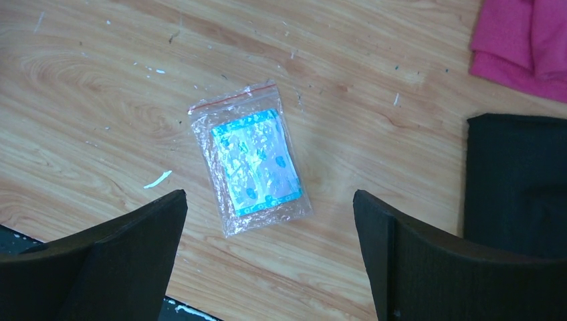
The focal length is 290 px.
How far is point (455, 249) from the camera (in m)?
0.072
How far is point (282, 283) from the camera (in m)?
0.286
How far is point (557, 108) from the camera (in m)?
0.259
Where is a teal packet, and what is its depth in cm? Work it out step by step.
Pixel: (239, 127)
Endpoints: (230, 94), (268, 224)
Span in the image = sqrt((268 - 230)**2 + (224 - 94)**2) = 135 px
Real span ~ 13.1 cm
Depth = focal length * real span / span in the image = 290 * 13.1 / 135 = 28.1 cm
